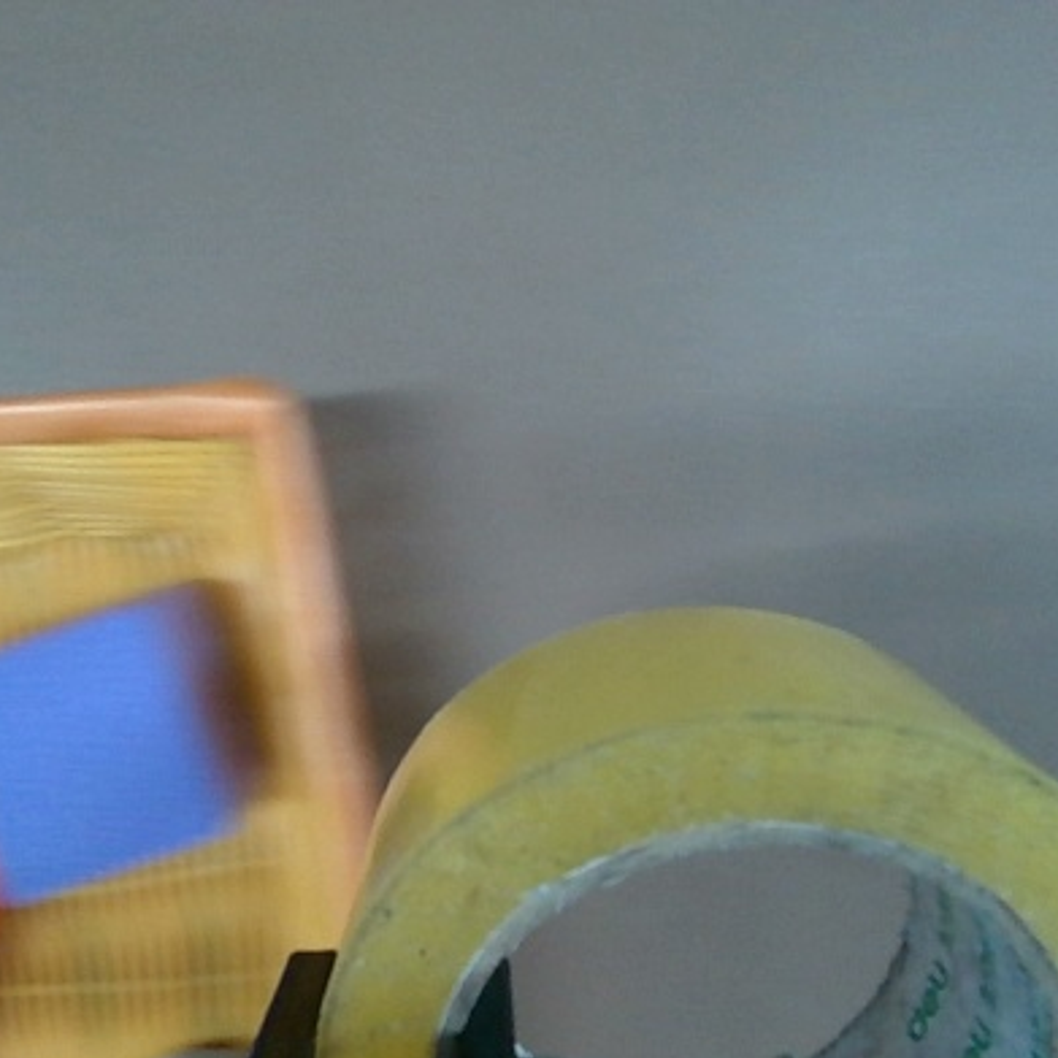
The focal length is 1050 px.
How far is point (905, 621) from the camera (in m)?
0.319
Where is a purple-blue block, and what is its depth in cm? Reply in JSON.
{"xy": [82, 745], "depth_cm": 25.0}
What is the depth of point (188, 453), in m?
0.253
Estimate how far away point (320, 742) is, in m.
0.254
